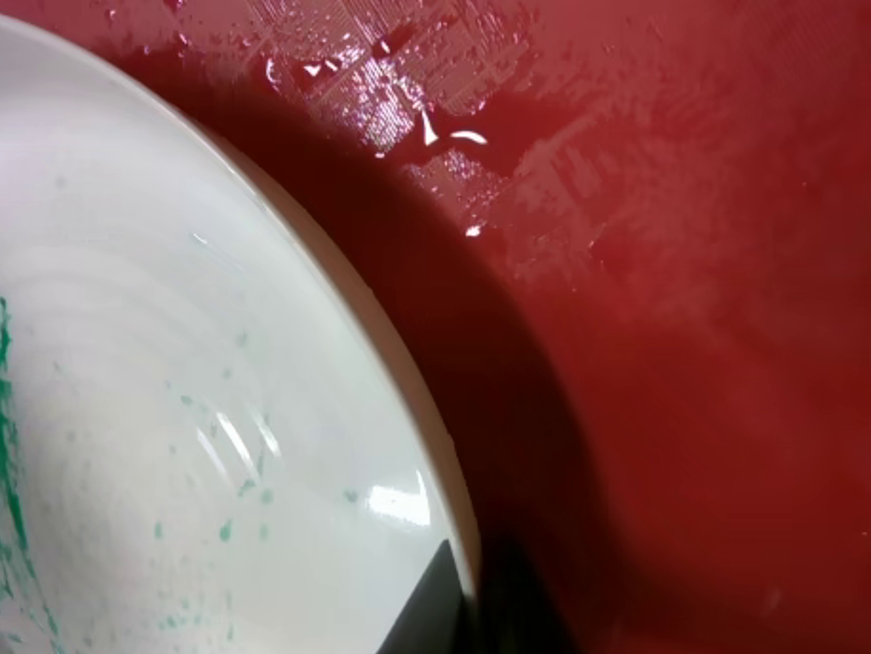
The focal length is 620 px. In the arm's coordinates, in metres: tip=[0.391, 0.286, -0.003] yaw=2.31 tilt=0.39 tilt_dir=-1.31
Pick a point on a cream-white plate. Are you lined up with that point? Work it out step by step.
Cream-white plate: at (175, 504)
Going straight down, the gripper lands at: (491, 547)
Gap right in the picture ≈ -0.066 m
Gap up in the picture ≈ -0.005 m (measured parallel to the ground, though from here the point appears above the landing spot)
Picture right, in the arm's axes = (cos(yaw), sin(yaw)) = (cos(2.31), sin(2.31)) = (-0.674, 0.739)
Picture up, in the arm's axes = (-sin(yaw), cos(yaw)) = (-0.739, -0.674)
Move = gap right × picture right + gap up × picture up = -0.066 × (-0.674, 0.739) + (-0.005) × (-0.739, -0.674) = (0.048, -0.045) m
Goal = tip + move = (0.391, 0.286) + (0.048, -0.045) = (0.439, 0.241) m
Length of the move = √(0.048² + (-0.045)²) = 0.066 m
Lined up (within 0.02 m)? 0.066 ≥ 0.02, so no
